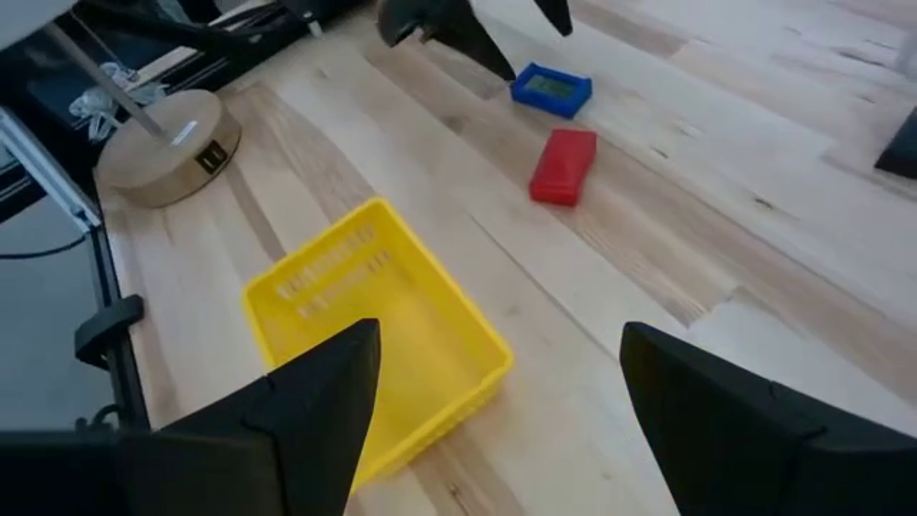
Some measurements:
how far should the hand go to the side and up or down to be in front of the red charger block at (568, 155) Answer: 7.1cm right and 0.8cm up, roughly.
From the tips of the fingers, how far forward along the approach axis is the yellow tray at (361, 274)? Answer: Roughly 21.9cm.
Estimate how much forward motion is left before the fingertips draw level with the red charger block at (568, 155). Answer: Still 25.7cm.
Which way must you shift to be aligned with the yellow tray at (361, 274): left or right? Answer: It's left for the yellow tray at (361, 274).
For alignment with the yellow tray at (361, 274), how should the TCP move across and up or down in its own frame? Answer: It's 8.1cm left and 7.3cm down.
